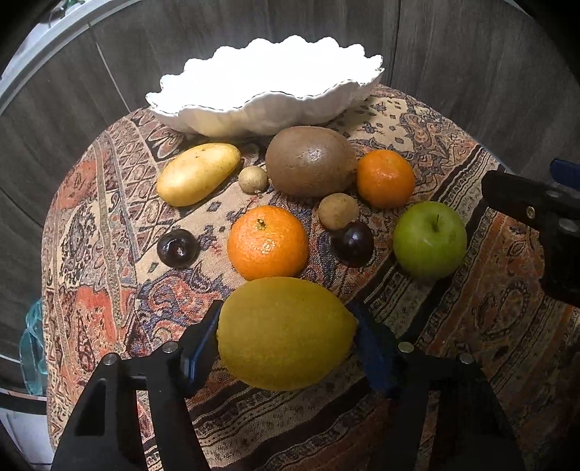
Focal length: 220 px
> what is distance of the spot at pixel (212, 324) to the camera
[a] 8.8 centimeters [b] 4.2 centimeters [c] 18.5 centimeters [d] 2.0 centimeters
a
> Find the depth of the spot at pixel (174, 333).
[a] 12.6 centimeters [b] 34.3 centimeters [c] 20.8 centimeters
a
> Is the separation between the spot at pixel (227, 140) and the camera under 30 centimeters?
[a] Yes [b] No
a
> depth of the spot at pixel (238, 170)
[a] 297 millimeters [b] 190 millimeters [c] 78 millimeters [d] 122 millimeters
b
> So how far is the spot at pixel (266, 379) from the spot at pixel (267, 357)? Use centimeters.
1.1 centimeters
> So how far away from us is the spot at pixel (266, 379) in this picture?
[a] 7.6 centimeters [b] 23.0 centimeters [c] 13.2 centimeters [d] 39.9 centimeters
a
